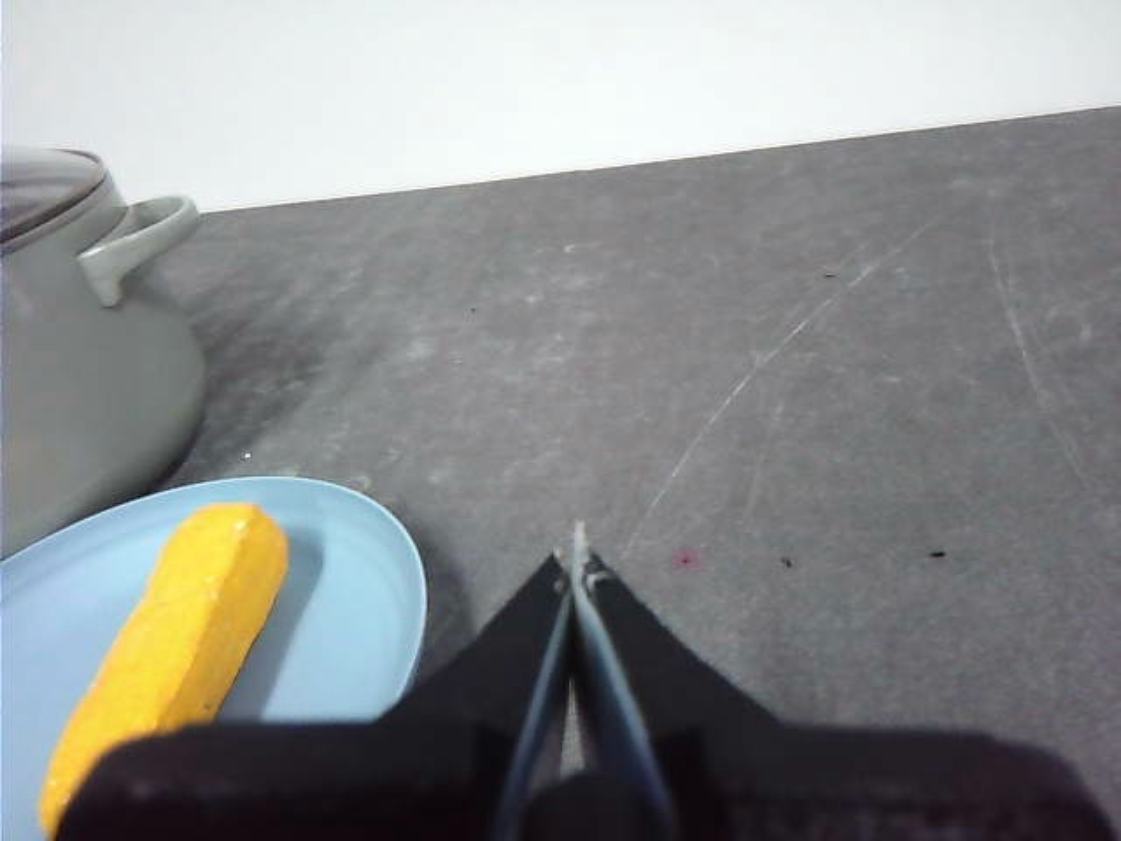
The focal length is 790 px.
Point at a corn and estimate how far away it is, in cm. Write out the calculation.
Pixel: (177, 640)
Opposite edges: (111, 647), (220, 707)
Span in the image = √((220 - 111)² + (707 - 647)²) = 124 px
Physical span ≈ 4.0 cm
Distance from the camera = focal length × physical span / span in the image = 790 × 4.0 / 124 = 25.5 cm
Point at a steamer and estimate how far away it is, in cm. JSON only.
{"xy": [79, 388], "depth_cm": 32.6}
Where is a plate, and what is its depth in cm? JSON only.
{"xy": [359, 598], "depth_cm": 29.9}
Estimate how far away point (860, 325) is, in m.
0.43
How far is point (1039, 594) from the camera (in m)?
0.27
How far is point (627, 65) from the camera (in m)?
0.70
